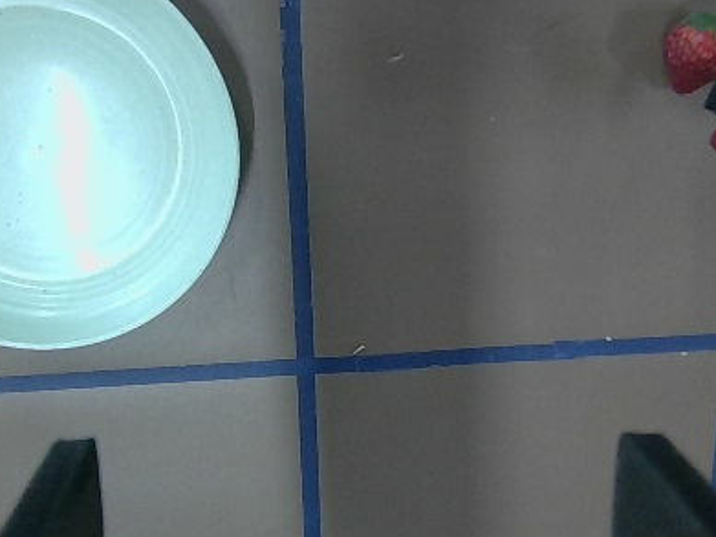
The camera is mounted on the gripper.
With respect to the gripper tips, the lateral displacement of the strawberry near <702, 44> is 17.0 centimeters right.
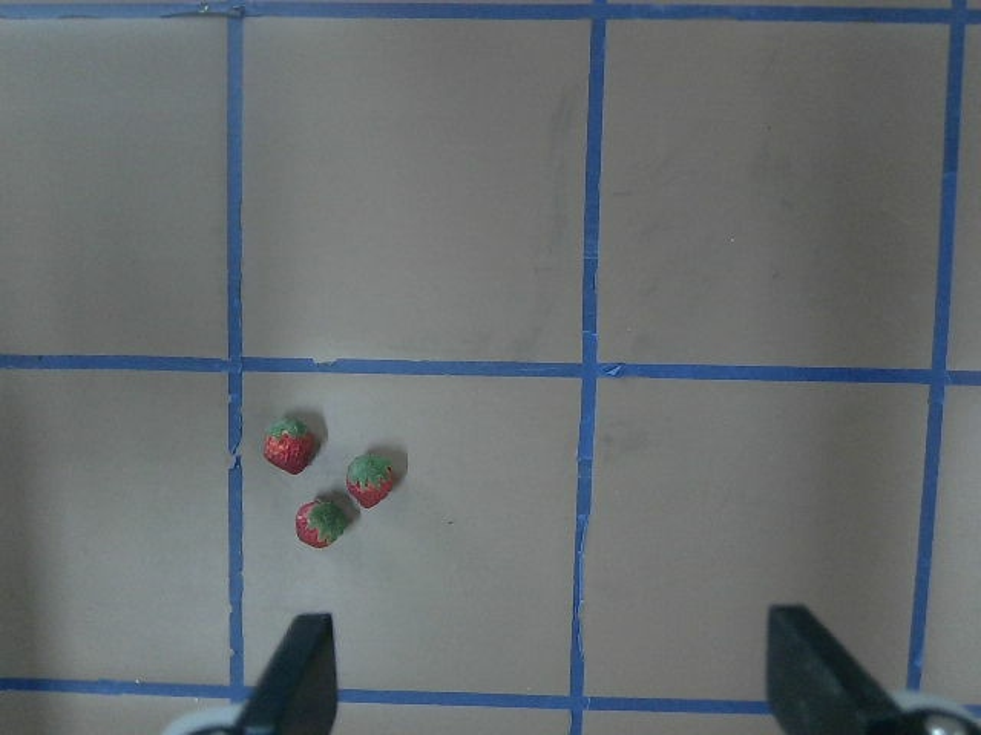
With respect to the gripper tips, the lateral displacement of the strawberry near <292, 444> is 14.8 centimeters left.
